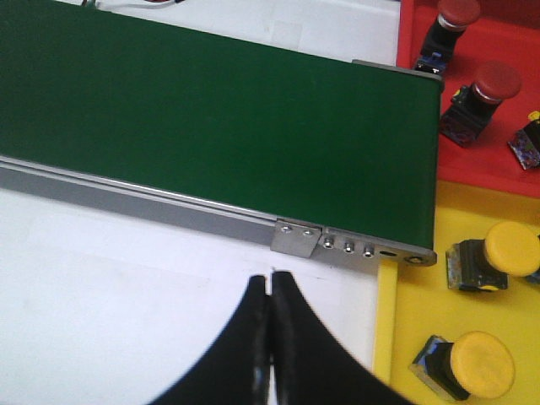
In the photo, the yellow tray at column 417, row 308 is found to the right of the gripper.
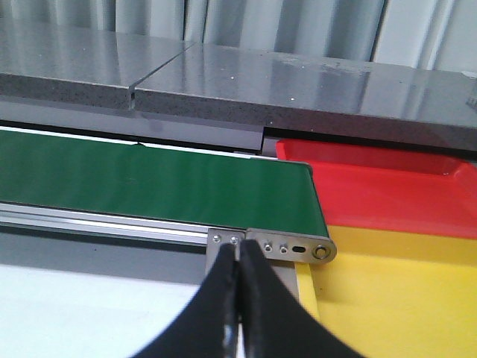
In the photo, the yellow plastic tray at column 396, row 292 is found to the right of the gripper.
